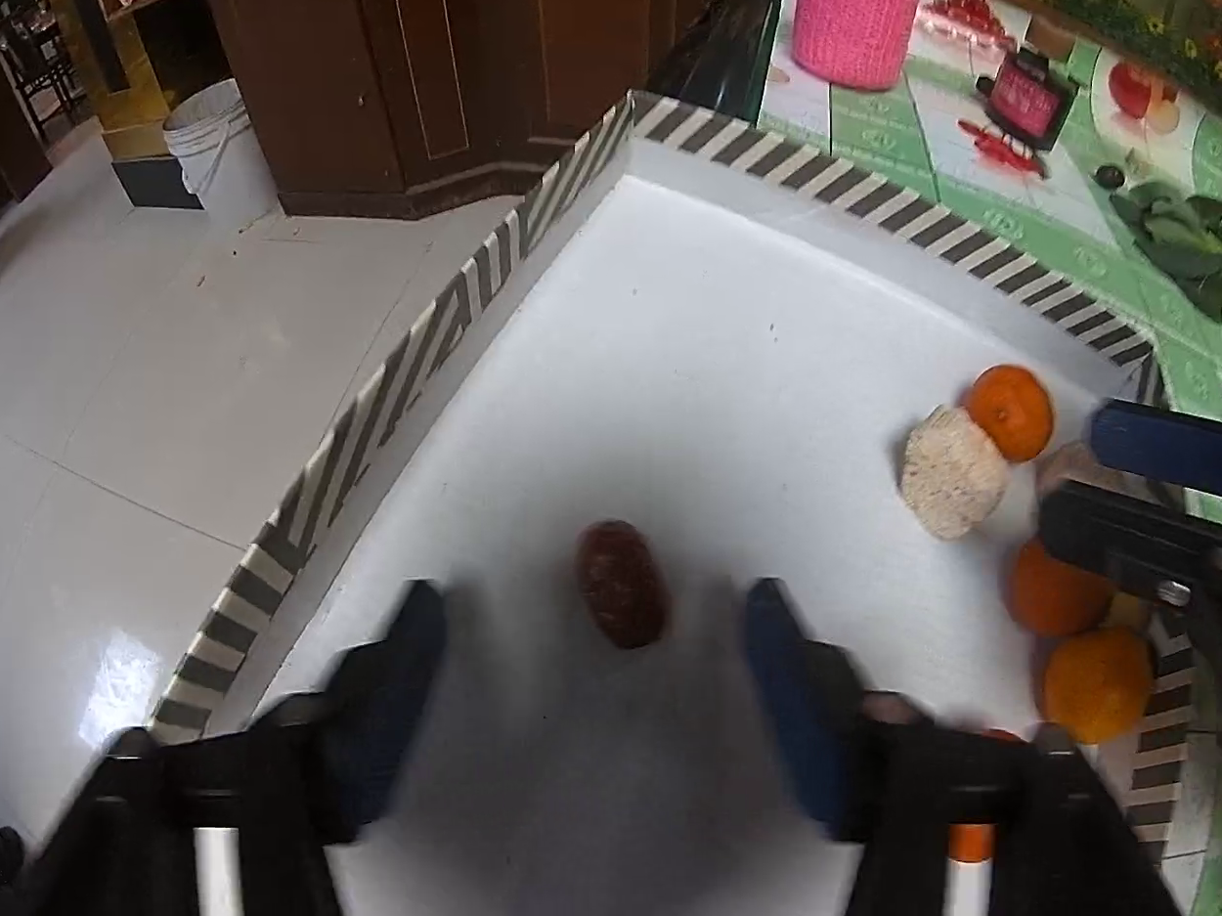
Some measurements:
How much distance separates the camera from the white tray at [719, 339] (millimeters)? Around 178 millimeters.
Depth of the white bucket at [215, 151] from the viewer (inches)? Somewhere near 48.8 inches.
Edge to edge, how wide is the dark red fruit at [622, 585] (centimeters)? roughly 1.8 centimeters
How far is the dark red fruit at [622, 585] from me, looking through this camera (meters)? The depth is 0.121 meters.
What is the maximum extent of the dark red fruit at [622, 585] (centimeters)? I'd guess 2.9 centimeters.
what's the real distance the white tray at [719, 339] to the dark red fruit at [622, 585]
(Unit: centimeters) Estimated: 8.8 centimeters.
